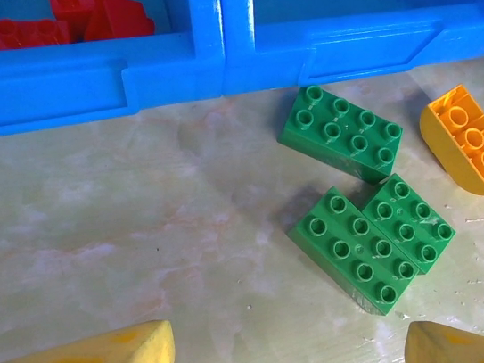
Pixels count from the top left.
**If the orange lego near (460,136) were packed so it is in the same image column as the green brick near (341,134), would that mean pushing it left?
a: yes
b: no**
a

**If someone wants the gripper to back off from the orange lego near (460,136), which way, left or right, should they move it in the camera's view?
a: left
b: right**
a

